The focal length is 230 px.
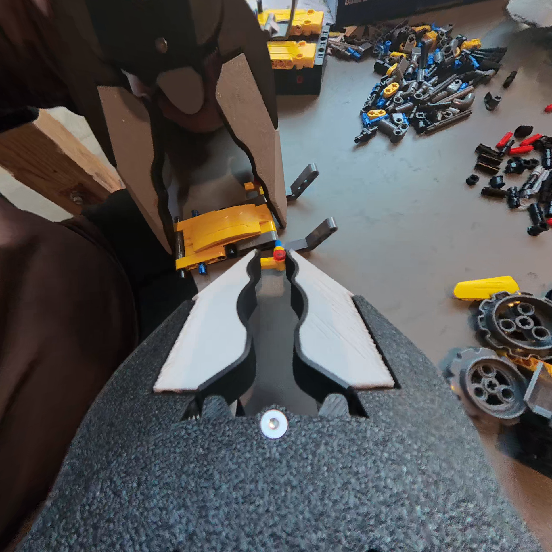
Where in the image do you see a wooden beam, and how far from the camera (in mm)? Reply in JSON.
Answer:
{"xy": [44, 161], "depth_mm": 757}

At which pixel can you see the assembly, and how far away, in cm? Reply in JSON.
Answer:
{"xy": [224, 233], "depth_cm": 16.0}

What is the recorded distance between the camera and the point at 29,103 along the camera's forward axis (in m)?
0.225

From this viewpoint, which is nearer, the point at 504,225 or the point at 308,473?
the point at 308,473

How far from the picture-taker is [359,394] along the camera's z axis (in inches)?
2.44

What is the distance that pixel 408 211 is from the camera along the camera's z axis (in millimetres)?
178

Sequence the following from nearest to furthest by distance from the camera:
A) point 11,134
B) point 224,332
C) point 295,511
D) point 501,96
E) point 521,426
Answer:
point 295,511 < point 224,332 < point 521,426 < point 501,96 < point 11,134

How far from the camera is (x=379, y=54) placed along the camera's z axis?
9.29 inches

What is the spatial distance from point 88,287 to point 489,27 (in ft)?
1.586

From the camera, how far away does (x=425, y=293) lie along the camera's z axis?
0.157 metres

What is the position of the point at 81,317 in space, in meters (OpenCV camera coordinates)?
(-0.182, 0.039, 0.217)

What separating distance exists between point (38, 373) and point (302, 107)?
31.8 centimetres

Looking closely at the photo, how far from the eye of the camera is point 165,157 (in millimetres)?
217

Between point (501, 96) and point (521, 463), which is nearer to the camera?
point (521, 463)

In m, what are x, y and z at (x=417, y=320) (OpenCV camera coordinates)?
(0.093, 0.029, 0.152)

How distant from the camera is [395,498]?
0.041m

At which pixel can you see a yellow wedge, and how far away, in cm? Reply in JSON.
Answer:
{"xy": [484, 286], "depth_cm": 14.8}

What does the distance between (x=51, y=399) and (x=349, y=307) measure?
9.51 inches

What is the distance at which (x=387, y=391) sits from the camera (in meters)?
0.063

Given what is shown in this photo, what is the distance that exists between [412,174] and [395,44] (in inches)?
6.02
